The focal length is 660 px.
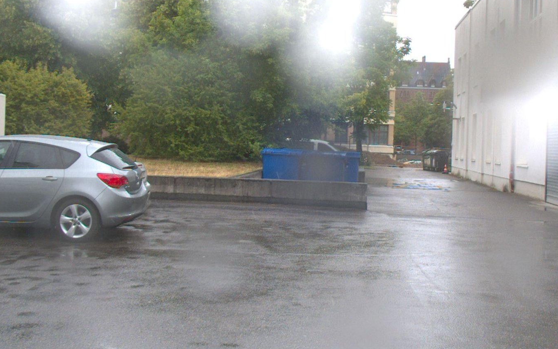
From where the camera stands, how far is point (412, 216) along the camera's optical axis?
46.1 ft

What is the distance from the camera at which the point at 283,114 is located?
2418 cm

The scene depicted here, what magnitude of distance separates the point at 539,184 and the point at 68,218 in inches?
666

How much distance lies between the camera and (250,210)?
14443mm

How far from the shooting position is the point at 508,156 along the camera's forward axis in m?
26.0

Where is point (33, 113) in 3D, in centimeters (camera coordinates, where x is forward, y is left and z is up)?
(2334, 854, 201)

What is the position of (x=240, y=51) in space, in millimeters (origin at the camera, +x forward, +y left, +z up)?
(25859, 1501, 4600)

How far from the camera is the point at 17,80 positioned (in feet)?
79.9

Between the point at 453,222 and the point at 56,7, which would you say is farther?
the point at 56,7

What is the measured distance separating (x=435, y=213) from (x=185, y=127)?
11606mm

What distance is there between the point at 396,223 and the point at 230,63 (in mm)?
17072

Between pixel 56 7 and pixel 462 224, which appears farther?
pixel 56 7

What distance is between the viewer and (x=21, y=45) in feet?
121

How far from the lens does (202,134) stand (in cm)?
2396

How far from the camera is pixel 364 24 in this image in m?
53.1

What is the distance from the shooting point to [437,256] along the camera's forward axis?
9511 mm

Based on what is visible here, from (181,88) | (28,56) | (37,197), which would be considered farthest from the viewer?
(28,56)

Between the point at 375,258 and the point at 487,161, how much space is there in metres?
22.4

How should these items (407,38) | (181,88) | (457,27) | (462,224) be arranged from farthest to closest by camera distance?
(407,38)
(457,27)
(181,88)
(462,224)

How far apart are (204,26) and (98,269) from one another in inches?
595

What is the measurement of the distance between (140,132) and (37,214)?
1445 cm

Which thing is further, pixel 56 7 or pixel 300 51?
pixel 56 7

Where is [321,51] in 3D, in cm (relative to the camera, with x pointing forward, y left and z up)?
(2453, -160, 439)
